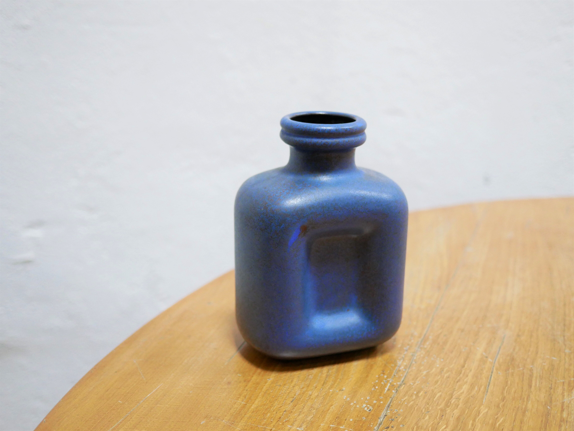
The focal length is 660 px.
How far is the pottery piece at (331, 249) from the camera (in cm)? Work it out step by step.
Edge pixels: (320, 110), (320, 355)
True size ≈ 17.9 cm
Size in pixels = 355 - 110 = 245 px
Distance = focal length * true size / size in pixels = 660 * 17.9 / 245 = 48.2 cm
